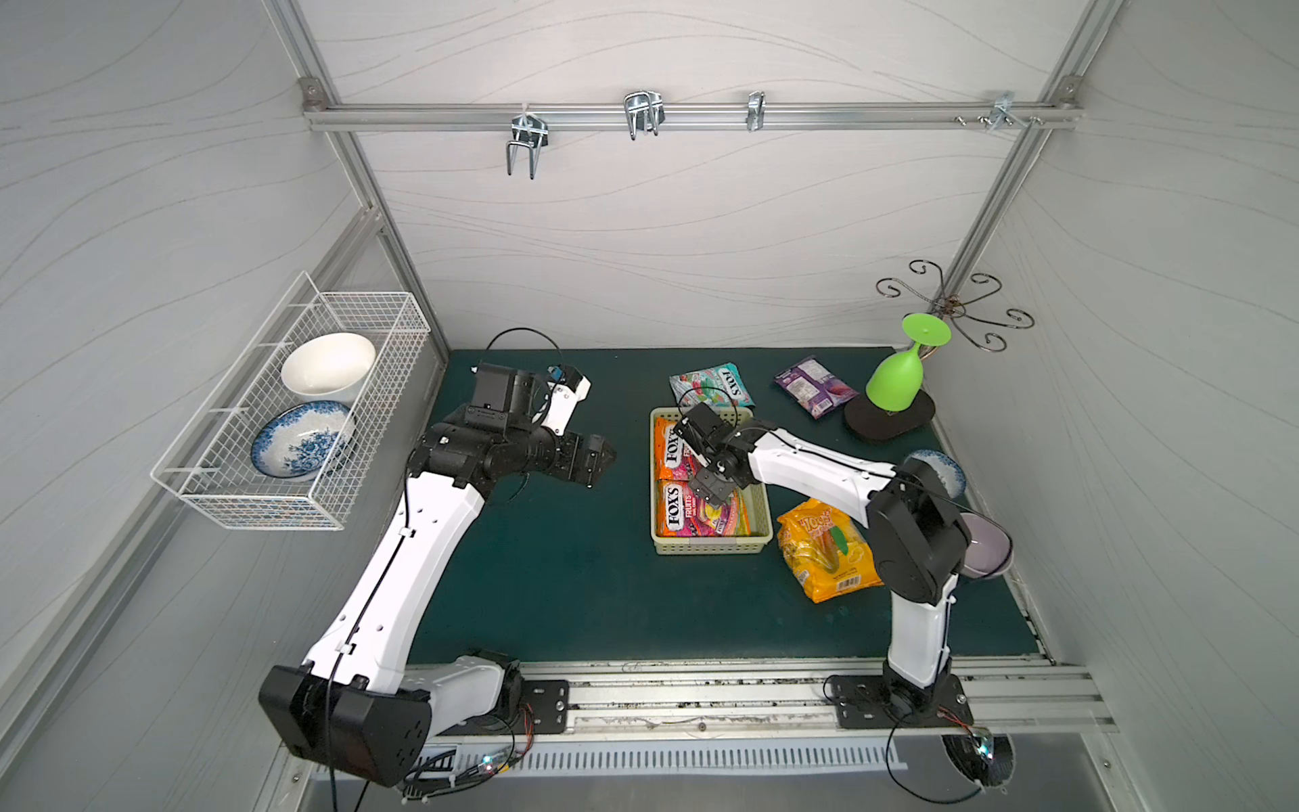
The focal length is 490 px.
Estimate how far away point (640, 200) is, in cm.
97.6
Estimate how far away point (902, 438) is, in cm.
108.0
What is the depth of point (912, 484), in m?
0.52
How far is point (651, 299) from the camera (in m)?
1.16
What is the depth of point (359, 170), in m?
0.89
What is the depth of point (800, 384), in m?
1.16
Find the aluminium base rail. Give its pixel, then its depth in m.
(618, 697), 0.765 m
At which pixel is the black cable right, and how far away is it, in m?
(887, 738), 0.663 m
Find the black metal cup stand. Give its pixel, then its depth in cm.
(926, 281), 92.2 cm
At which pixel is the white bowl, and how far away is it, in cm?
(328, 365), 77.7 cm
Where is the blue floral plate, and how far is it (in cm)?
(299, 441), 66.1 cm
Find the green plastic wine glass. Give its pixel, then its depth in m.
(895, 384), 0.873 m
